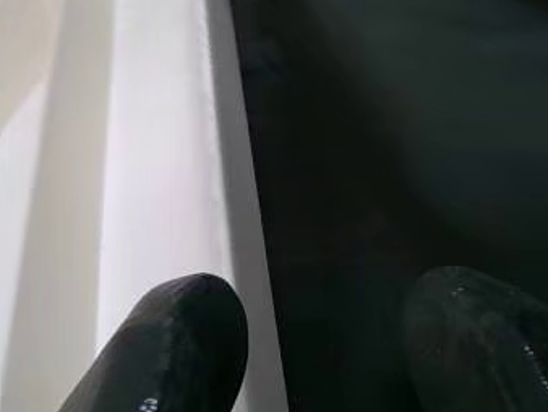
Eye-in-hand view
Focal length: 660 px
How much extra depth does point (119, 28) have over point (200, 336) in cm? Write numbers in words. Fifteen centimetres
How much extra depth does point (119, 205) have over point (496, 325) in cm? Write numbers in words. Ten centimetres
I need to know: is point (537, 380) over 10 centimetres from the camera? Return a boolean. False
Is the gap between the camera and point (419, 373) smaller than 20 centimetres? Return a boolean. True
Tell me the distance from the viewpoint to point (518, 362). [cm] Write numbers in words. Seven centimetres
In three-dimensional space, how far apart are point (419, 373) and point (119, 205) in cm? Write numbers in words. Ten centimetres
